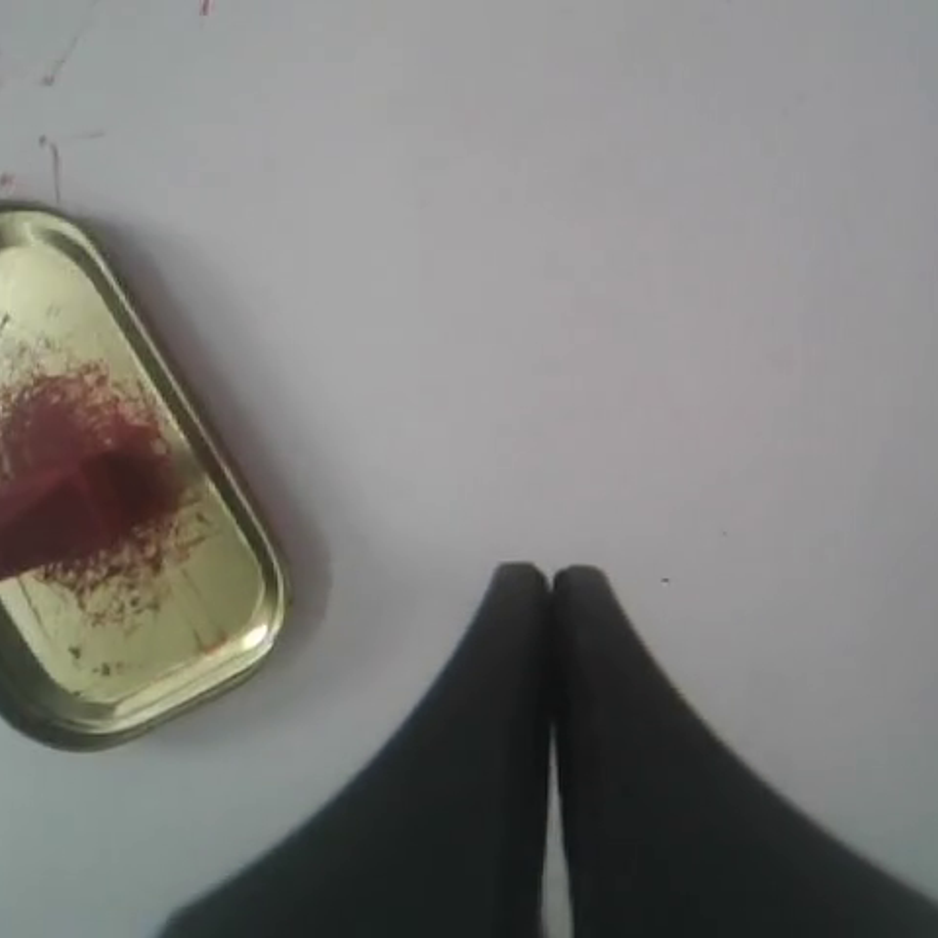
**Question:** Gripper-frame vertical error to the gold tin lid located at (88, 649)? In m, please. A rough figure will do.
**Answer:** Down 0.07 m.

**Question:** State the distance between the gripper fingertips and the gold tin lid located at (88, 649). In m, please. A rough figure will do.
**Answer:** 0.18 m.

